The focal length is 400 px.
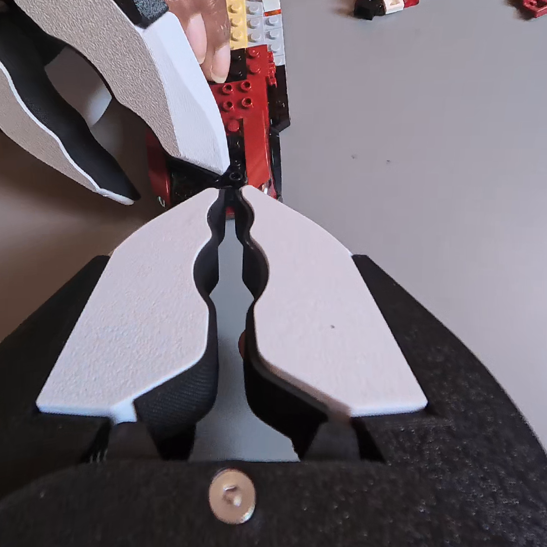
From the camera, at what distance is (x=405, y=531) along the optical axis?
0.175 feet

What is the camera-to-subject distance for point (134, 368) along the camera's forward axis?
0.07m

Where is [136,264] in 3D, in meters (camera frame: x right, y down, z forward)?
(-0.032, -0.003, 0.091)

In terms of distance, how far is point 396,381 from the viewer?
0.07 meters

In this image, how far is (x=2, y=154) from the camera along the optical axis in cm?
20.2

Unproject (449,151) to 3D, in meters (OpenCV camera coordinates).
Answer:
(0.073, -0.054, 0.172)

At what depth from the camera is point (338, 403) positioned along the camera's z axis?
0.227 ft

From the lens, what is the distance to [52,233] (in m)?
0.19

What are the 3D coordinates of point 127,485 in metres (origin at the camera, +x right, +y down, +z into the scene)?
(-0.019, 0.026, 0.053)

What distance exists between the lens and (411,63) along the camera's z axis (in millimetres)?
179

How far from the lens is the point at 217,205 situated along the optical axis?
11.4 centimetres

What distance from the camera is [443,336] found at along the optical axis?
0.08 m
